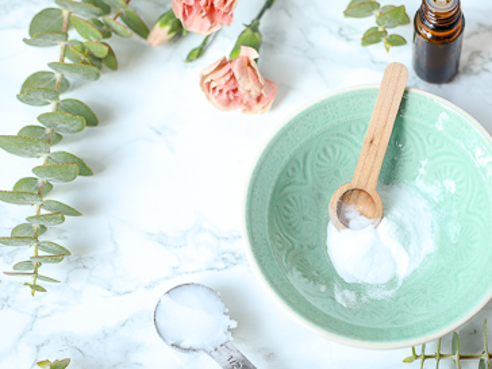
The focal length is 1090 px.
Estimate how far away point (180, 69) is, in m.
0.560
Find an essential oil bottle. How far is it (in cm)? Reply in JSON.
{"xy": [438, 34], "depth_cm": 51.7}
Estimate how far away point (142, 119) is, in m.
0.556
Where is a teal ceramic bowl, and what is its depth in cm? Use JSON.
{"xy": [407, 162], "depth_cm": 54.7}
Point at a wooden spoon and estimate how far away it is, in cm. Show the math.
Location: (372, 153)
Opposite edges: (346, 227), (400, 64)
Size in pixels = sqrt((400 - 346)^2 + (227 - 64)^2) = 172 px
True size: about 8.3 cm
Depth = focal length * true size / size in pixels = 1090 * 8.3 / 172 = 52.6 cm
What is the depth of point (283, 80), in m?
0.562
